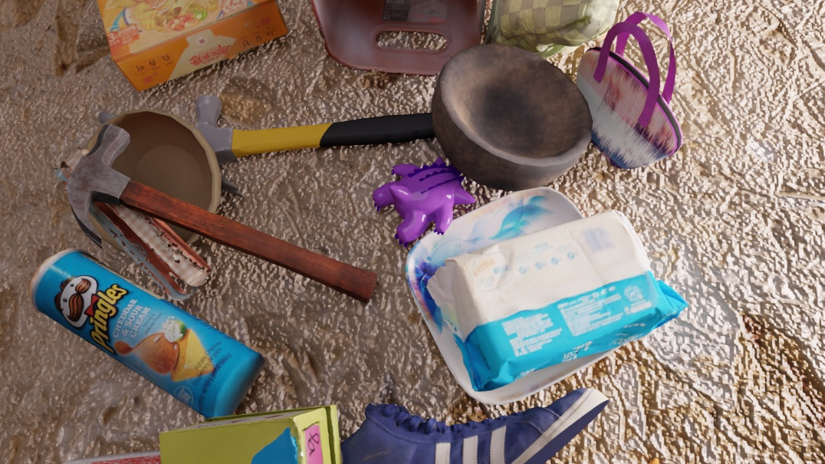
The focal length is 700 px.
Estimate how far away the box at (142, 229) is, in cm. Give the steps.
Opposite edges: (65, 161), (197, 290)
Physical size across the view: about 18.2 cm
Size in pixels = sqrt((197 - 65)^2 + (290 - 161)^2) = 185 px
Distance from the camera = focal length * physical size / size in pixels = 700 * 18.2 / 185 = 68.9 cm
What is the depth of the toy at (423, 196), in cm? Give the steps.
Opposite edges: (396, 238), (468, 192)
Physical size across the view: about 8.7 cm
Size in pixels = sqrt((468 - 396)^2 + (238 - 192)^2) = 85 px
Distance from the camera = focal length * physical size / size in pixels = 700 * 8.7 / 85 = 71.6 cm
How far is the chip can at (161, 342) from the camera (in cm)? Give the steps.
Opposite edges: (37, 268), (247, 392)
Physical size across the view: about 23.0 cm
Size in pixels = sqrt((247 - 37)^2 + (392 - 268)^2) = 244 px
Distance from the camera = focal length * physical size / size in pixels = 700 * 23.0 / 244 = 66.0 cm
